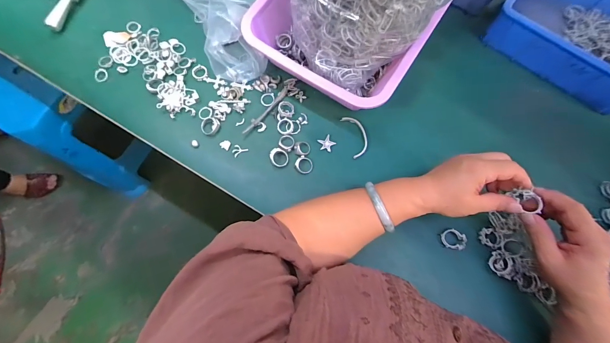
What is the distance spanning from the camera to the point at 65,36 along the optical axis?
45.9cm

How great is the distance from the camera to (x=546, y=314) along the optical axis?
369 millimetres

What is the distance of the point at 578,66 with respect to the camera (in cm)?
39.9

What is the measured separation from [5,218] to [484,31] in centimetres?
160.2

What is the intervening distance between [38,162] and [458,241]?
4.842 feet

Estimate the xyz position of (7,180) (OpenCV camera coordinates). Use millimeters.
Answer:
(-1106, 32, 1064)

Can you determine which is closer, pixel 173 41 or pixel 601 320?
pixel 601 320

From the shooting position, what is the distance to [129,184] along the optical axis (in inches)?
42.14

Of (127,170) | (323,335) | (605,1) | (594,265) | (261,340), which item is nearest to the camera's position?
(261,340)

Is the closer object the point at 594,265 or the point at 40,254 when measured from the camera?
the point at 594,265

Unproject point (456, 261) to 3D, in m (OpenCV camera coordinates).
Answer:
(0.206, 0.122, 0.390)

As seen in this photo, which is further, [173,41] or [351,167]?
[173,41]

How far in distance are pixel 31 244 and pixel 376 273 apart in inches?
52.77

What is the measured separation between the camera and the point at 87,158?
89.0 centimetres

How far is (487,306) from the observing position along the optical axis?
0.39 meters

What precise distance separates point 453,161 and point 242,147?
28.1 cm

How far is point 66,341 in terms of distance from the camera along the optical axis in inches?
40.11

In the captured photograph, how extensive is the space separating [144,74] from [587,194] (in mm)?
708

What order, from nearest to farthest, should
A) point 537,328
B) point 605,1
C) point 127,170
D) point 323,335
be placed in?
point 323,335 → point 537,328 → point 605,1 → point 127,170

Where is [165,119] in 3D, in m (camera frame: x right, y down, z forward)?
(-0.208, -0.077, 0.428)

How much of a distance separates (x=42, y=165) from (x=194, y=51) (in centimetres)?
111.6

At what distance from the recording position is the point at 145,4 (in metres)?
0.49

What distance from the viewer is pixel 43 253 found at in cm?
106.1
